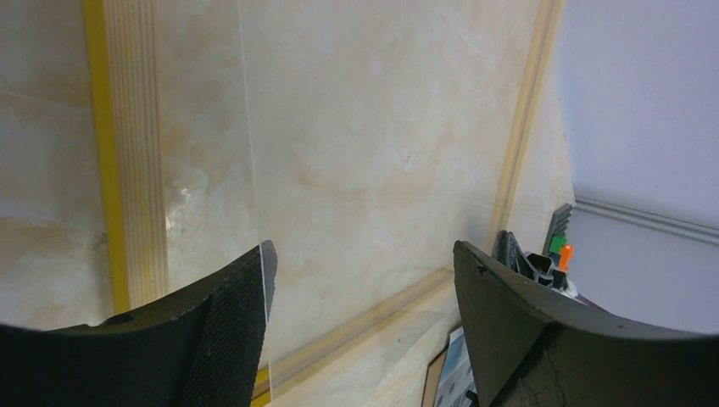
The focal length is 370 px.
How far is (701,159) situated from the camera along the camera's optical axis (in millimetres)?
596

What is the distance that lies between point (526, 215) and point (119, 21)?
0.59 metres

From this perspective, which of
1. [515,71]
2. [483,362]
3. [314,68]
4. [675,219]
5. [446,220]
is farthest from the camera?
[675,219]

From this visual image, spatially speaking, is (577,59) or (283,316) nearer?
(283,316)

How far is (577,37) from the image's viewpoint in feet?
1.53

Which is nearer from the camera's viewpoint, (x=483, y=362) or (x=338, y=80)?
(x=483, y=362)

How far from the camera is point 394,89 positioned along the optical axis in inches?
9.85

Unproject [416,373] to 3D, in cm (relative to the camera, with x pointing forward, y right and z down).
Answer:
(42.6, 6.0, 19.8)

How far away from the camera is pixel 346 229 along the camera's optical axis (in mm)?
253

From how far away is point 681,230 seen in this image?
32.83 inches

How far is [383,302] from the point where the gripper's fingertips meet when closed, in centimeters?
18.4

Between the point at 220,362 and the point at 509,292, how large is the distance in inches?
2.95

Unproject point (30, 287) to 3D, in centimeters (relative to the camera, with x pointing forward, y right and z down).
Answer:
(12.8, -11.8, 3.0)

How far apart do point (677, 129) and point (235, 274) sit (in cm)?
69.1

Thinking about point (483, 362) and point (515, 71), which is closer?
point (483, 362)

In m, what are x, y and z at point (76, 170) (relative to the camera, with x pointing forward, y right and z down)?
(0.129, -0.103, -0.012)

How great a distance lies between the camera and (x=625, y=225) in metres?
0.90

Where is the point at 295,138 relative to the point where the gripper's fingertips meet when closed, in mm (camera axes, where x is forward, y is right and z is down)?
(48, -38, -54)

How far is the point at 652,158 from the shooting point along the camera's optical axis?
648 millimetres

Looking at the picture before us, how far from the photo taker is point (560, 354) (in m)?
0.07

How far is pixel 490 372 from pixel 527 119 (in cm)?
39.8

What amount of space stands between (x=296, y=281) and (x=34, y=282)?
5.01 inches

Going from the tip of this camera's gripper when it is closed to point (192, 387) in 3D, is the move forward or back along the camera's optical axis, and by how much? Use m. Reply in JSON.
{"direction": "back", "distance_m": 0.072}

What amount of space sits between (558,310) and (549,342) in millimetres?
10

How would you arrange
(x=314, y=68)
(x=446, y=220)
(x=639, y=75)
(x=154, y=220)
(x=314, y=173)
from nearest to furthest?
(x=154, y=220)
(x=314, y=68)
(x=314, y=173)
(x=446, y=220)
(x=639, y=75)

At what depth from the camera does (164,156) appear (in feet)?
0.49

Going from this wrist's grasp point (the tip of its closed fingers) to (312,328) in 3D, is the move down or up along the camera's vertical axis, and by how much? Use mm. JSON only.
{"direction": "down", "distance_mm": 68}
